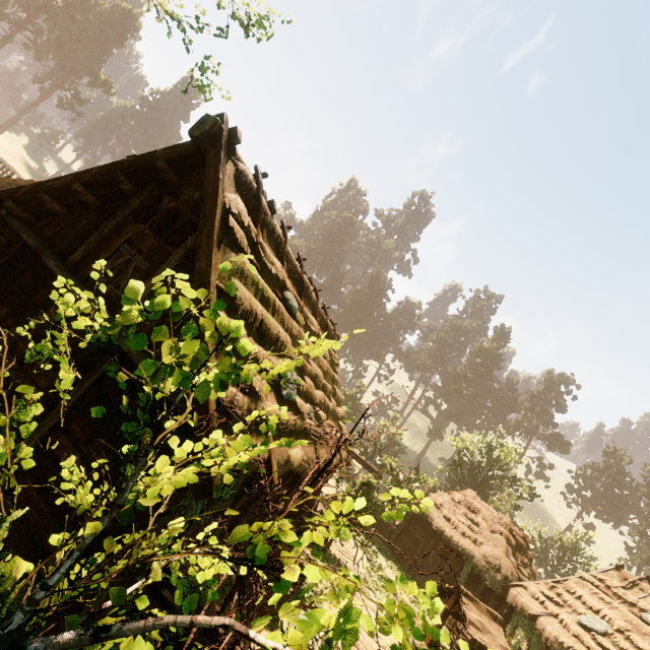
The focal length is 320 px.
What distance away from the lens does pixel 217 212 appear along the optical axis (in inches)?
225

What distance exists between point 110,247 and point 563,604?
2316cm

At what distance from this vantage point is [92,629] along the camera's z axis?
1.68 m

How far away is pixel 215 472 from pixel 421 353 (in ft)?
226

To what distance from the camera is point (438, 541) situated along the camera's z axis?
20.1 m

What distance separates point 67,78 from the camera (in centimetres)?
6053

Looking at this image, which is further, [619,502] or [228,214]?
[619,502]

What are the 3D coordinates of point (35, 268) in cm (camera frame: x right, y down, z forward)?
(-580, -113, 650)

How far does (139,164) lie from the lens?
21.9 ft

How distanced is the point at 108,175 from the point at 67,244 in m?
1.77

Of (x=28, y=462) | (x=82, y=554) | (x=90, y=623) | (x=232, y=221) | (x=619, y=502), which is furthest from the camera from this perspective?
(x=619, y=502)

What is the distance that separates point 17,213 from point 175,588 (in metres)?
8.51

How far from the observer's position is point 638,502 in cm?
5278

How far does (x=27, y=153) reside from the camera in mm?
73188

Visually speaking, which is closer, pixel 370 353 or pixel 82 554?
pixel 82 554

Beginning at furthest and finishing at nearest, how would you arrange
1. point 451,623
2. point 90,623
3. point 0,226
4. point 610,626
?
point 451,623 → point 610,626 → point 0,226 → point 90,623

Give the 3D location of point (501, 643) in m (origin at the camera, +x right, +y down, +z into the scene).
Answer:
(5.75, 10.39, 10.60)

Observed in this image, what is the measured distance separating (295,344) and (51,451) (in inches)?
220

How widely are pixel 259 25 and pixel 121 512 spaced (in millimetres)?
10493

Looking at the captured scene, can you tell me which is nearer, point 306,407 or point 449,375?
point 306,407

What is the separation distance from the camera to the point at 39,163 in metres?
75.9

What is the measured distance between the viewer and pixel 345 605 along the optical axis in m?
1.76

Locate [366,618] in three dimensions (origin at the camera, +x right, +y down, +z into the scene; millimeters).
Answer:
(247, 1756, 1948)
